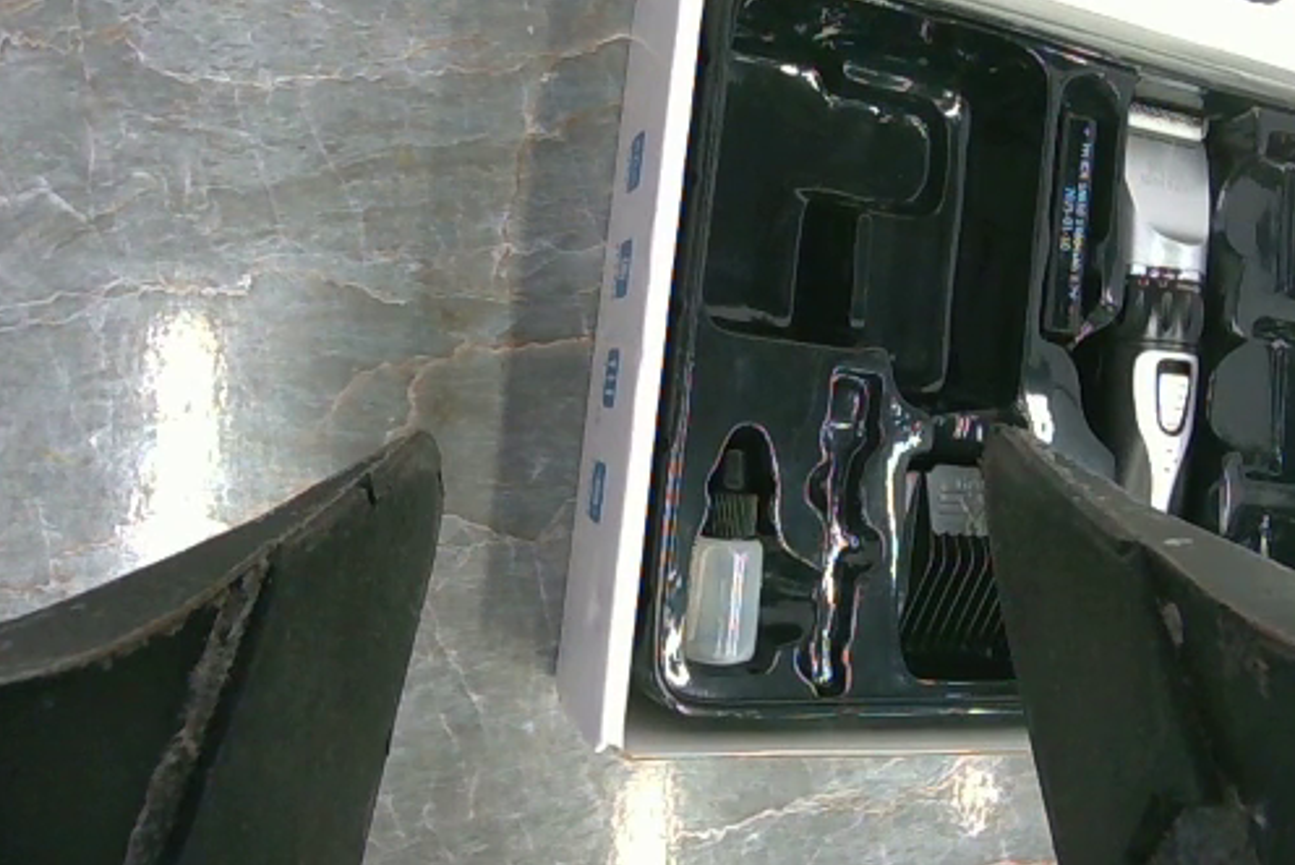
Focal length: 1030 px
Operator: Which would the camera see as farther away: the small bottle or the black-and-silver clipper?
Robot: the black-and-silver clipper
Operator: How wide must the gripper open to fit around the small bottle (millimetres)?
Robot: 18 mm
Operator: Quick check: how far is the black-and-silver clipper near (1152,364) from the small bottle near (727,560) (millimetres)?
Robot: 148 mm
